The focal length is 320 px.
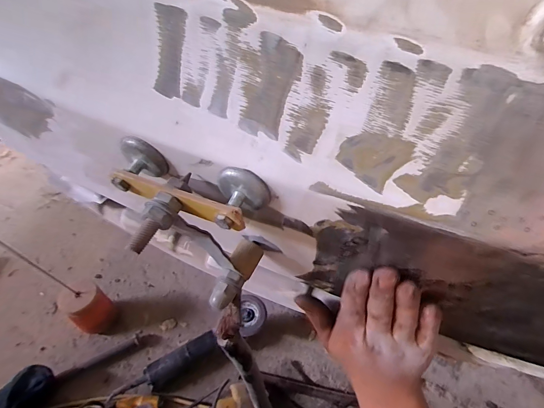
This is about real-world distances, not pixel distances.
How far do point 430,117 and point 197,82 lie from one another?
120 millimetres

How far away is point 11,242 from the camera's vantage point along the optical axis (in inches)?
37.63

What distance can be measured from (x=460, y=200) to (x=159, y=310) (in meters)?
0.818

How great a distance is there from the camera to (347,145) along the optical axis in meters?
0.166

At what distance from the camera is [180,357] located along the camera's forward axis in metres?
0.700

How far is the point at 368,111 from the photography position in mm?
154

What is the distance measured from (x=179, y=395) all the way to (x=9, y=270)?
566 mm

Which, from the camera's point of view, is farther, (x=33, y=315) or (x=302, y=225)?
(x=33, y=315)

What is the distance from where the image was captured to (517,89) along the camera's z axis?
0.128 meters

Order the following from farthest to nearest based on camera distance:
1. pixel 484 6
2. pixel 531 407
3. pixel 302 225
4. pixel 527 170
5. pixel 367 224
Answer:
pixel 531 407 > pixel 302 225 > pixel 367 224 > pixel 527 170 > pixel 484 6

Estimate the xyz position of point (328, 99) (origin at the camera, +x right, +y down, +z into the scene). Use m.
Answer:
(0.027, -0.050, 0.156)

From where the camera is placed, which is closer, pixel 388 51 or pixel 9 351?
pixel 388 51

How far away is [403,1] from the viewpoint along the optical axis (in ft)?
0.405

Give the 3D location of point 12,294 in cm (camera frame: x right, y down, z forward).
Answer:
(-66.0, 23.1, 82.6)

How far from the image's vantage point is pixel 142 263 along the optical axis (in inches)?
35.37

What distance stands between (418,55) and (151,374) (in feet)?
2.492

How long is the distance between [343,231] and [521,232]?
0.088 metres

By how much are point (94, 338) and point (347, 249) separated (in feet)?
2.521

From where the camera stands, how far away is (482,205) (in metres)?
0.159

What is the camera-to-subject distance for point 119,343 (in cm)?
76.1

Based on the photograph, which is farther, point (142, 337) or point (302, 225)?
point (142, 337)

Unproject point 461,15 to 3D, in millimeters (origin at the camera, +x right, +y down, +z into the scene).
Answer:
(70, -70, 120)

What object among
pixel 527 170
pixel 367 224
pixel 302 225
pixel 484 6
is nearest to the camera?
pixel 484 6
